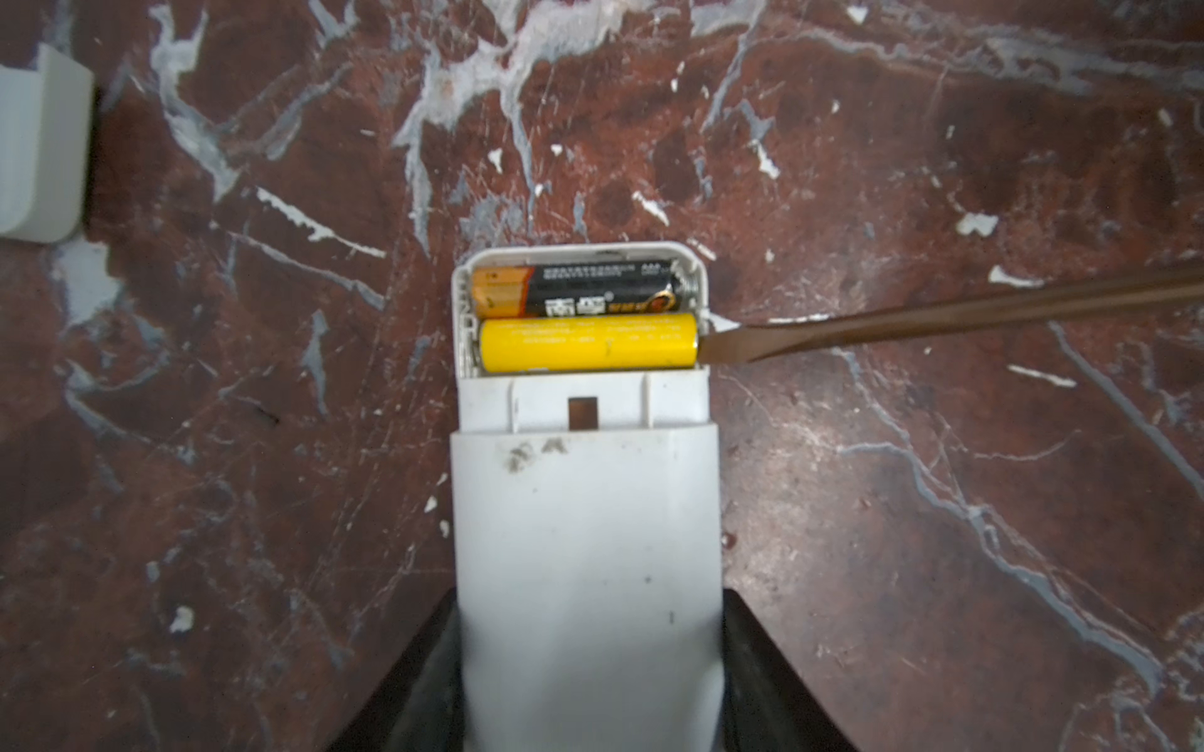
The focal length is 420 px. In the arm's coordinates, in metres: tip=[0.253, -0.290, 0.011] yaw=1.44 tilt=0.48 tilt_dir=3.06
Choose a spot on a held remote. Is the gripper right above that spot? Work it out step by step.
Held remote: at (586, 540)
Going straight down, the gripper lands at: (596, 618)
Gap right in the picture ≈ -0.002 m
Gap up in the picture ≈ 0.020 m
Picture right, in the arm's axes = (cos(yaw), sin(yaw)) = (cos(1.44), sin(1.44)) = (0.130, 0.991)
Picture up, in the arm's axes = (-sin(yaw), cos(yaw)) = (-0.991, 0.130)
Move = gap right × picture right + gap up × picture up = -0.002 × (0.130, 0.991) + 0.020 × (-0.991, 0.130) = (-0.020, 0.001) m
New position = tip + move = (0.253, -0.290) + (-0.020, 0.001) = (0.233, -0.289) m
Distance to move = √((-0.020)² + 0.001²) = 0.02002 m
Lined up (within 0.02 m)? 0.02002 ≥ 0.02, so no
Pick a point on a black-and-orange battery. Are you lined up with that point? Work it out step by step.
Black-and-orange battery: at (576, 291)
Going straight down, the gripper lands at: (596, 618)
Gap right in the picture ≈ -0.004 m
Gap up in the picture ≈ 0.066 m
Picture right, in the arm's axes = (cos(yaw), sin(yaw)) = (cos(1.44), sin(1.44)) = (0.130, 0.991)
Picture up, in the arm's axes = (-sin(yaw), cos(yaw)) = (-0.991, 0.130)
Move = gap right × picture right + gap up × picture up = -0.004 × (0.130, 0.991) + 0.066 × (-0.991, 0.130) = (-0.066, 0.005) m
New position = tip + move = (0.253, -0.290) + (-0.066, 0.005) = (0.187, -0.285) m
Distance to move = √((-0.066)² + 0.005²) = 0.066 m
Lined up (within 0.02 m)? 0.066 ≥ 0.02, so no
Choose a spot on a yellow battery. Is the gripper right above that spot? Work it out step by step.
Yellow battery: at (590, 344)
Going straight down, the gripper lands at: (596, 618)
Gap right in the picture ≈ -0.001 m
Gap up in the picture ≈ 0.055 m
Picture right, in the arm's axes = (cos(yaw), sin(yaw)) = (cos(1.44), sin(1.44)) = (0.130, 0.991)
Picture up, in the arm's axes = (-sin(yaw), cos(yaw)) = (-0.991, 0.130)
Move = gap right × picture right + gap up × picture up = -0.001 × (0.130, 0.991) + 0.055 × (-0.991, 0.130) = (-0.055, 0.006) m
New position = tip + move = (0.253, -0.290) + (-0.055, 0.006) = (0.198, -0.284) m
Distance to move = √((-0.055)² + 0.006²) = 0.055 m
Lined up (within 0.02 m)? 0.055 ≥ 0.02, so no
